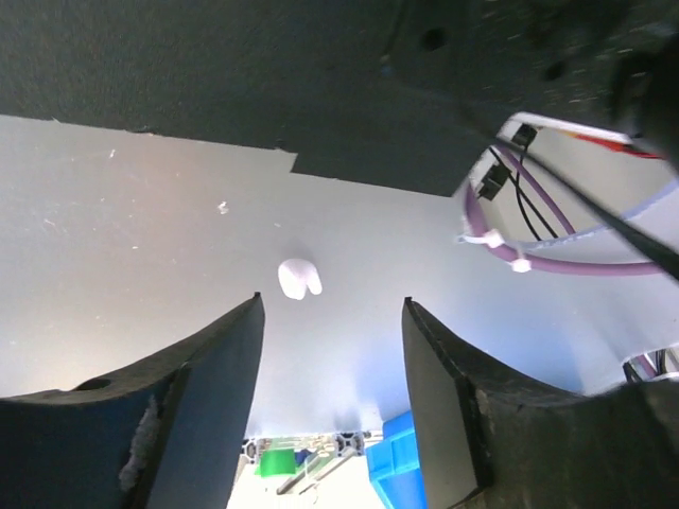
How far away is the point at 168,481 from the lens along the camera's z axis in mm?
70

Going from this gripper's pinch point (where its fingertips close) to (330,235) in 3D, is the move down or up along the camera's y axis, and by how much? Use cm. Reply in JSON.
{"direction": "up", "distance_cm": 2.6}

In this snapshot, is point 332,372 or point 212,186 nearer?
point 212,186

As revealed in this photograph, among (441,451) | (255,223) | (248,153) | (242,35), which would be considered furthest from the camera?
(255,223)

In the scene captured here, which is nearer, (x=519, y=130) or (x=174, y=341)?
(x=519, y=130)

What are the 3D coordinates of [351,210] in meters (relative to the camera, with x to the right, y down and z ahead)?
(0.002, -0.017, 0.169)

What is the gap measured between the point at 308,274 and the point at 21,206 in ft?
0.36

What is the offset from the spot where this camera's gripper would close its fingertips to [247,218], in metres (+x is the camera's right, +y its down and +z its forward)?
(-0.034, -0.032, 0.016)

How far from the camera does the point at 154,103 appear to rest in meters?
0.12

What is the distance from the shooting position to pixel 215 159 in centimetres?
14.0

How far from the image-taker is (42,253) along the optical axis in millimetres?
166

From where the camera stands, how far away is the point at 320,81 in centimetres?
12.0

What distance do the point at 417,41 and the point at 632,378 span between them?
416 millimetres

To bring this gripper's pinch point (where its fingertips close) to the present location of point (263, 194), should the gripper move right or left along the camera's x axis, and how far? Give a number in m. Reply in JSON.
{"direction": "left", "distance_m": 0.026}

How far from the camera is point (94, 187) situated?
0.14m

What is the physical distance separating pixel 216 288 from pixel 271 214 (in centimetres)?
5.9

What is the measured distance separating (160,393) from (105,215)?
11.1cm

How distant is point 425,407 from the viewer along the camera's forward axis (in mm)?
97

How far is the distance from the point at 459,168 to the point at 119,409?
134 mm

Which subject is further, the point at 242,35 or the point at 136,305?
the point at 136,305

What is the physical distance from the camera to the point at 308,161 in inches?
5.67

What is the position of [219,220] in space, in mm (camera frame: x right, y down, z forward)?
(-50, -13, 164)

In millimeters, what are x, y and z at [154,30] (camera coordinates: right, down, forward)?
(-48, -56, 104)

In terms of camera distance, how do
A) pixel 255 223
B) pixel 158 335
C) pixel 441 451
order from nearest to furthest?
pixel 441 451
pixel 255 223
pixel 158 335

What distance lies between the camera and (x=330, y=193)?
0.16m

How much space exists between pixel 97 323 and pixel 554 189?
0.23 m

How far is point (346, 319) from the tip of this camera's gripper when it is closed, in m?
0.10
